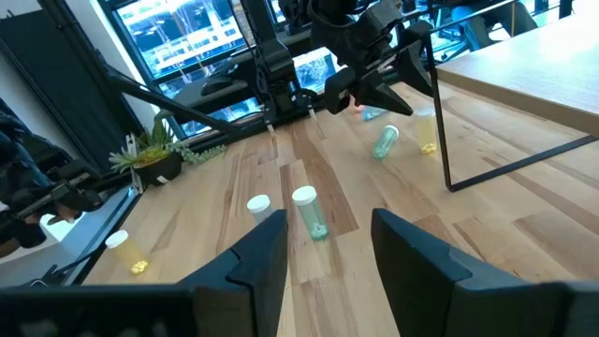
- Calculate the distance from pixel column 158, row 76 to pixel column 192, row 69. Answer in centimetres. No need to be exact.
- Approximately 37 centimetres
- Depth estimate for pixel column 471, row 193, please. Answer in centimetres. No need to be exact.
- Approximately 34 centimetres
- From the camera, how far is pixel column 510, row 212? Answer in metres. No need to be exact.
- Approximately 0.30 metres
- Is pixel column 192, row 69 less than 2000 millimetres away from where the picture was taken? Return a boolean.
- False
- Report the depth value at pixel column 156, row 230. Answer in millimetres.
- Approximately 498 millimetres
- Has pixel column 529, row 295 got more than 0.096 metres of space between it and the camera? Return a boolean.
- False
